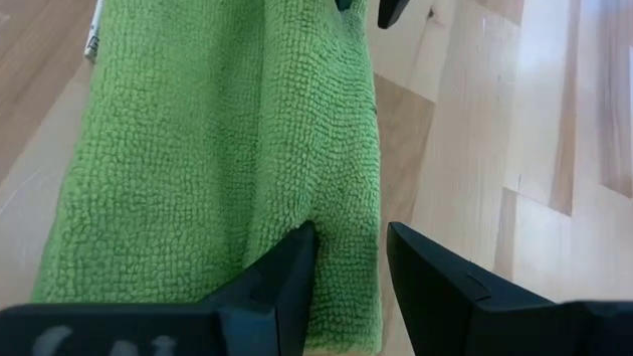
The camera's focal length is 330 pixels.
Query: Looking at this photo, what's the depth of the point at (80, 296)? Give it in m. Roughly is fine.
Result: ~0.09 m
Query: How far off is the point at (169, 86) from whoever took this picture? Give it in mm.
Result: ~117 mm
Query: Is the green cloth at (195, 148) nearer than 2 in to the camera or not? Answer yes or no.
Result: no
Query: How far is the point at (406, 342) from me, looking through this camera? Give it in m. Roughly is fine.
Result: ~0.13 m
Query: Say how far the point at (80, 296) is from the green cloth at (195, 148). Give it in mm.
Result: ~57 mm
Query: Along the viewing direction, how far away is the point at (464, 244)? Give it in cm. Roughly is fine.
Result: ~15 cm
